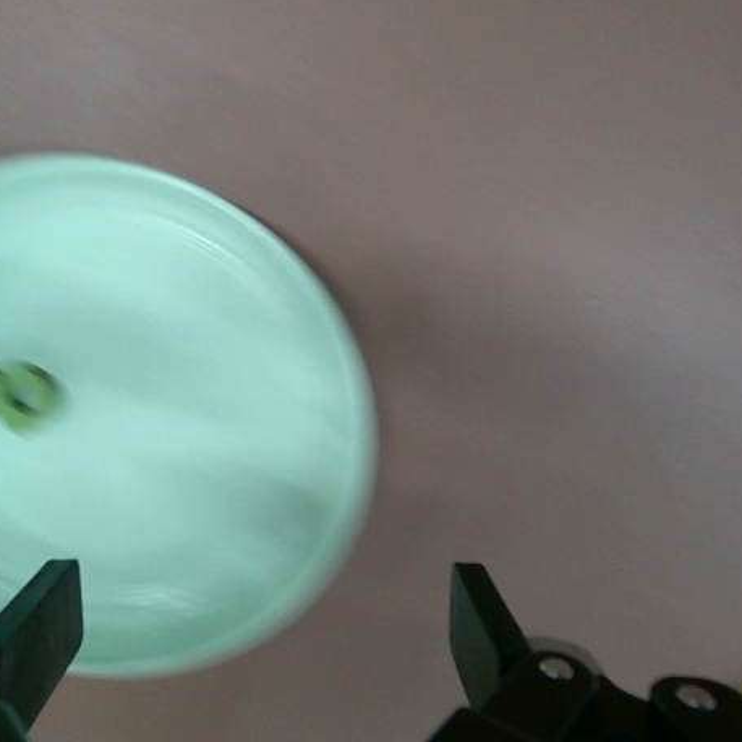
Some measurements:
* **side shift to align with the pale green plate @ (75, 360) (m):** 0.08 left
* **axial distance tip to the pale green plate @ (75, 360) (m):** 0.08
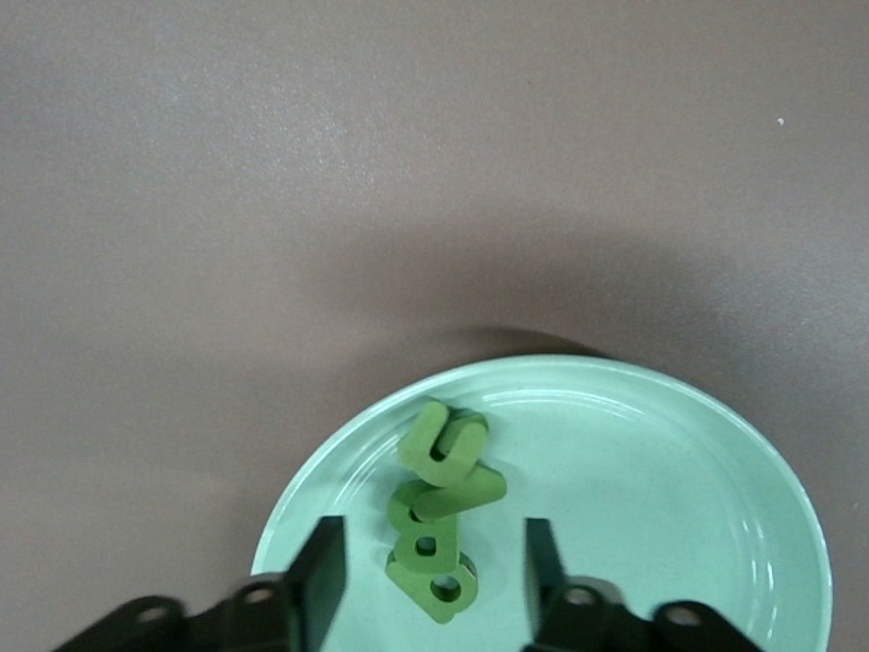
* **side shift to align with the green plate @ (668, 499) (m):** 0.08 right
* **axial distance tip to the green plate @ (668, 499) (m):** 0.04
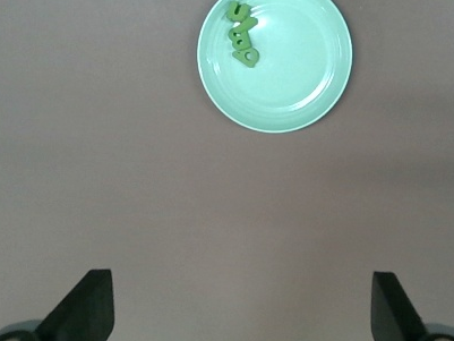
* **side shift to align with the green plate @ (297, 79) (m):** 0.05 right
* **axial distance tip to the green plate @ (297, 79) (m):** 0.44
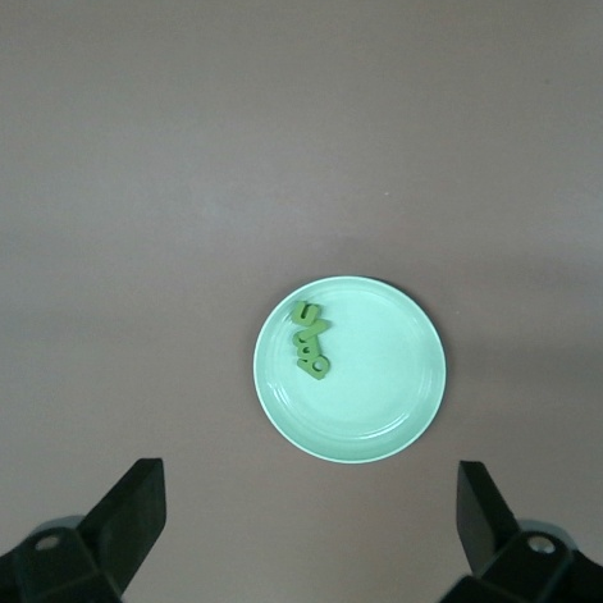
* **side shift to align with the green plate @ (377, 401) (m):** 0.05 right
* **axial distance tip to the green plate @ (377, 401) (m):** 0.37
